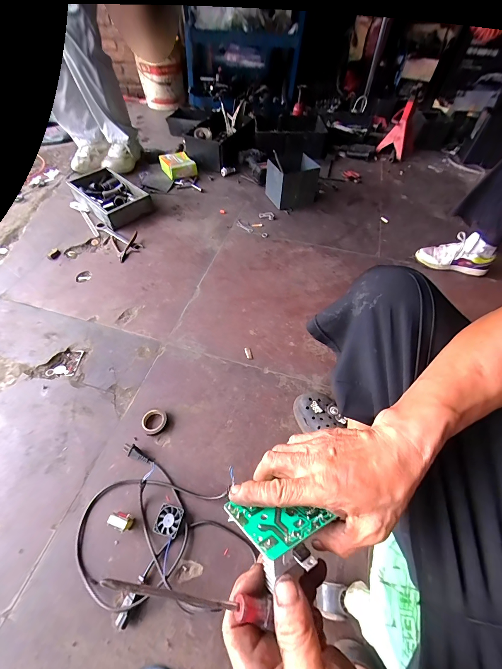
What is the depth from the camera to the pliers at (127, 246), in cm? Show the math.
Edge pixels: (136, 231), (120, 263)
Real size across the view ≈ 13.6 cm
Size in the image = √((136 - 120)² + (263 - 231)²) = 36 px
Focal length ≈ 270 px
Depth = focal length · real size / size in the image = 270 · 13.6 / 36 = 102.0 cm
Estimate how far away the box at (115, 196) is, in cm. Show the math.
Edge pixels: (67, 181), (153, 209)
Real size across the view ≈ 39.3 cm
Size in the image = √((153 - 67)² + (209 - 181)²) = 90 px
Depth = focal length · real size / size in the image = 270 · 39.3 / 90 = 117.9 cm
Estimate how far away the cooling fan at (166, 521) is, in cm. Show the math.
Edge pixels: (175, 505), (162, 536)
Real size across the view ≈ 6.7 cm
Size in the image = √((175 - 162)² + (536 - 505)²) = 34 px
Depth = focal length · real size / size in the image = 270 · 6.7 / 34 = 53.2 cm
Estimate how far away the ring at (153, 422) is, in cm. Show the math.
Edge pixels: (141, 422), (167, 422)
Real size across the view ≈ 6.5 cm
Size in the image = 167 - 141 = 26 px
Depth = focal length · real size / size in the image = 270 · 6.5 / 26 = 67.5 cm
